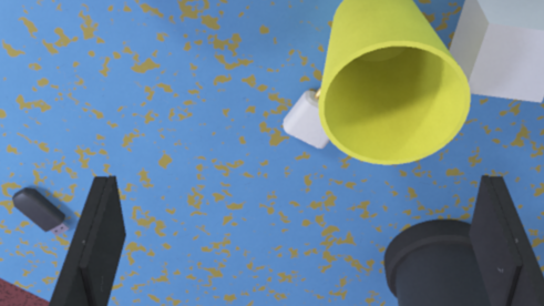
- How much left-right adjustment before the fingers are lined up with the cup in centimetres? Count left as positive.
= -6.3
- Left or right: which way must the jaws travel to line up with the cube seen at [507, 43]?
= right
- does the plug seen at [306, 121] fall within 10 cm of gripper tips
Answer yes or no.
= no
